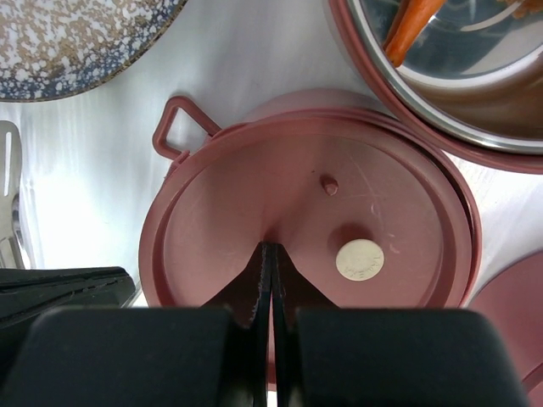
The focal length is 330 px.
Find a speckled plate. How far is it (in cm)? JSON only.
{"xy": [63, 47], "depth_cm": 17.6}
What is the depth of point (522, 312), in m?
0.19
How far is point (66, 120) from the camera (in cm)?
20.6
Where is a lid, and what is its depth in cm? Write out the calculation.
Pixel: (314, 182)
Edge pixels: (150, 208), (464, 208)
Apparent size = 464 − 150 = 314 px
Real size ≈ 13.0 cm
Distance from the camera = focal length × real size / apparent size = 330 × 13.0 / 314 = 13.7 cm
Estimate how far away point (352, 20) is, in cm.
8.8
